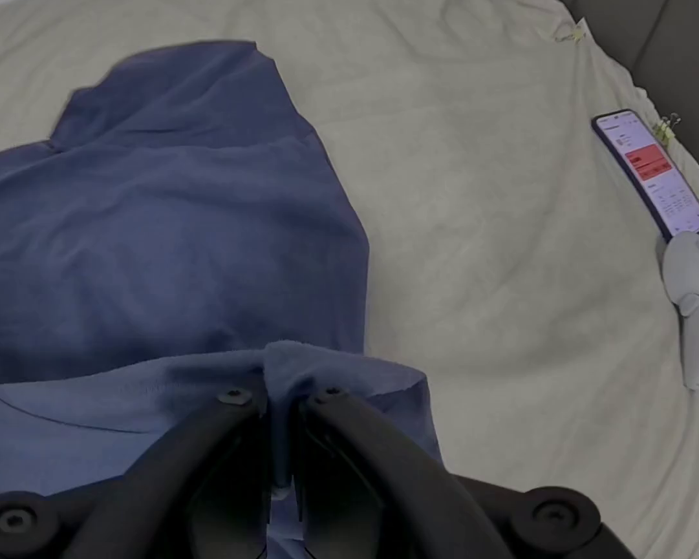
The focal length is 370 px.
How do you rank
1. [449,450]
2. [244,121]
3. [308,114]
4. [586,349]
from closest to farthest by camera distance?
[449,450] → [586,349] → [244,121] → [308,114]

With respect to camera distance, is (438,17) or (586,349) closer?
(586,349)

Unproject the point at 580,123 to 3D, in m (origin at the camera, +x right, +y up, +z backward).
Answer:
(0.246, 0.146, -0.313)

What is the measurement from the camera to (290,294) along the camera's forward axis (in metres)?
0.206

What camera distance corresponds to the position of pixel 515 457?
0.621 feet

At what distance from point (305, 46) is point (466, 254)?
10.56 inches

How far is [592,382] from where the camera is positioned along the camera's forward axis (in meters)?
0.211

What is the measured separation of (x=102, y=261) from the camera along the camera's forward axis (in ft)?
0.631

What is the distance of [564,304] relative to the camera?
0.231 metres

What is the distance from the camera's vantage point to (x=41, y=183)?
0.676 ft

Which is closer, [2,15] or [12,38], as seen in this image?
[12,38]

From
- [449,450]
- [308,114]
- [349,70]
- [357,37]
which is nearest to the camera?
[449,450]

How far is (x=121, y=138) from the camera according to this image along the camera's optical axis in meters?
0.226

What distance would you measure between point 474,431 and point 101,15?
647mm

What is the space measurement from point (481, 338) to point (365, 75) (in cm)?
25.3

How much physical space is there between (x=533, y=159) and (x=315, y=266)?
212 millimetres

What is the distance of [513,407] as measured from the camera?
201 mm

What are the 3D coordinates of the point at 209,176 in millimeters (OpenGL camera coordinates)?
(-94, 68, -227)

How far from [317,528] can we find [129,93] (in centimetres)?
30.9

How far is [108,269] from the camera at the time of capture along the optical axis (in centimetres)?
19.1

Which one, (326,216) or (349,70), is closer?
(326,216)

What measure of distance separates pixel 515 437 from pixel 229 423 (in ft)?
0.592

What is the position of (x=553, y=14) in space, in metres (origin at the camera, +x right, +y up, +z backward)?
(0.321, 0.361, -0.393)
